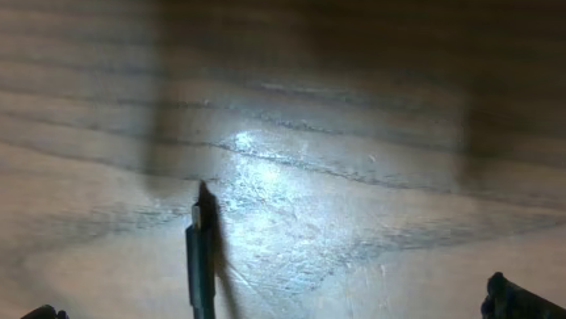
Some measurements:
What's the range from the camera to the point at x=541, y=64? about 10.5 cm
From the camera, how far is the point at x=549, y=235? about 12.1 cm
Tell me how far into the scene the point at x=162, y=257 sits, measured from the camera. about 13.4 cm
Quick one: the point at x=177, y=275 or the point at x=448, y=54, which is farther out from the camera? the point at x=177, y=275
Between the point at x=541, y=64 and the point at x=448, y=54, how far is it? about 2.2 cm
Identify whichever of the point at x=160, y=67 and the point at x=101, y=254 lies farther from the camera. the point at x=101, y=254
